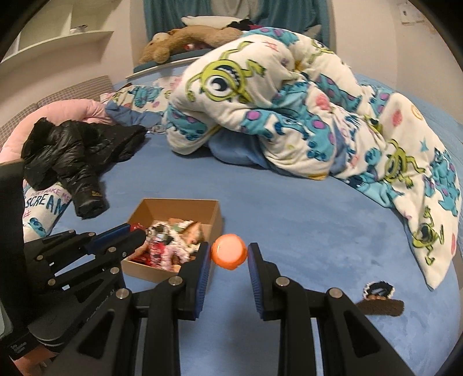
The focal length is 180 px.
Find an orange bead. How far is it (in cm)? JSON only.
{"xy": [229, 251], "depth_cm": 11.8}
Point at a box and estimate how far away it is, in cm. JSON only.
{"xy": [205, 212], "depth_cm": 40.0}
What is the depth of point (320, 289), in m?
0.271
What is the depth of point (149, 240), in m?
0.350
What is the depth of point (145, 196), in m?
0.545
